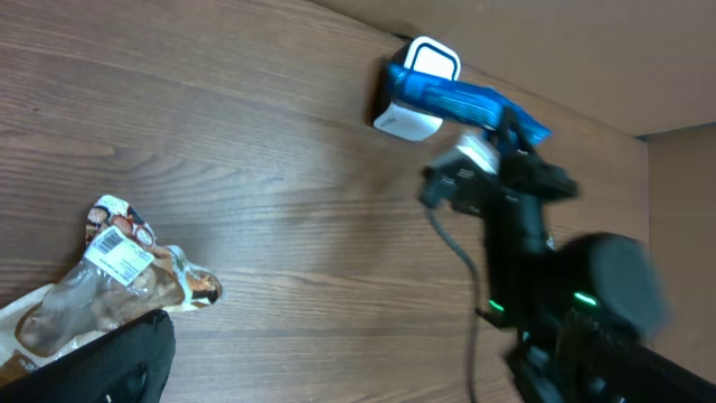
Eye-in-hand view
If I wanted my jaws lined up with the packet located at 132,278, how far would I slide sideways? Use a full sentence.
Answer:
The side-to-side move that centers the gripper on the packet located at 132,278 is 0.207 m to the left.
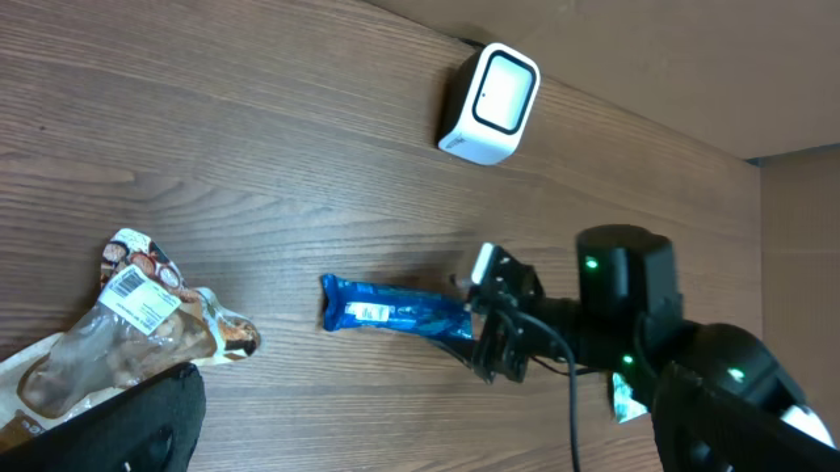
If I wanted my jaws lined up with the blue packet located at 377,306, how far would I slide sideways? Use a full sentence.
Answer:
The side-to-side move that centers the gripper on the blue packet located at 377,306 is 0.050 m to the left.
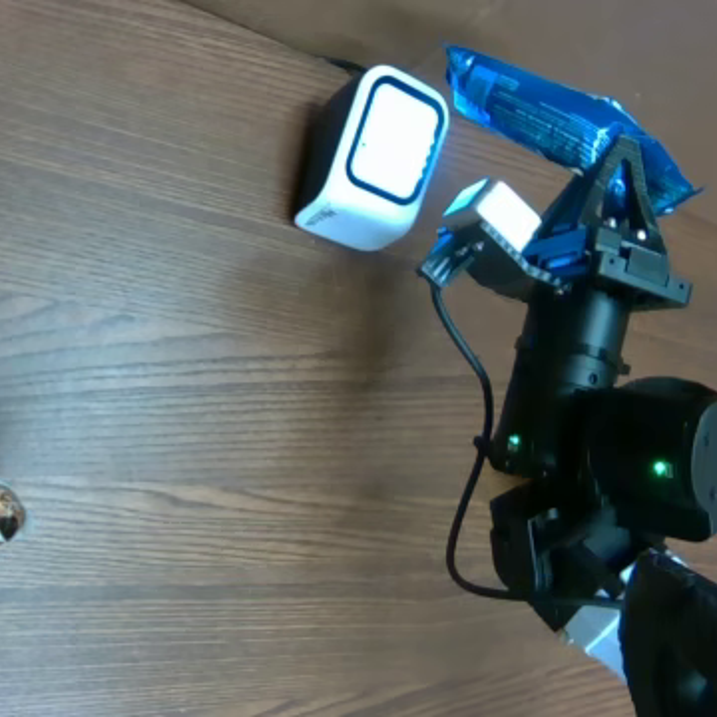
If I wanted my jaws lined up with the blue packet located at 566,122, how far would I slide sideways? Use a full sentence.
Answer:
The side-to-side move that centers the gripper on the blue packet located at 566,122 is 0.185 m to the right.
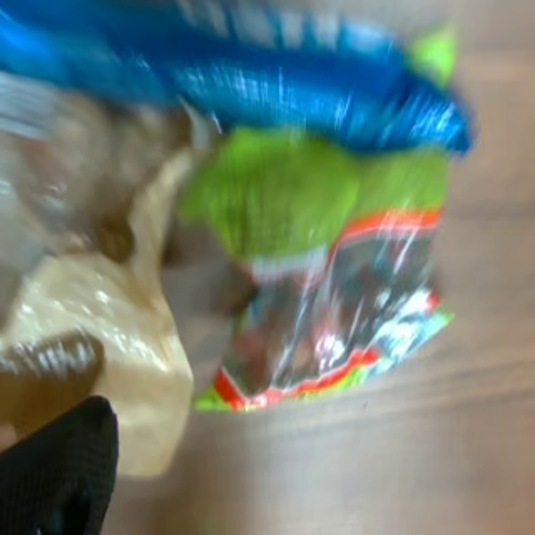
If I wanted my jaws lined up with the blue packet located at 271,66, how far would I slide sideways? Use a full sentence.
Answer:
The side-to-side move that centers the gripper on the blue packet located at 271,66 is 0.018 m to the left.
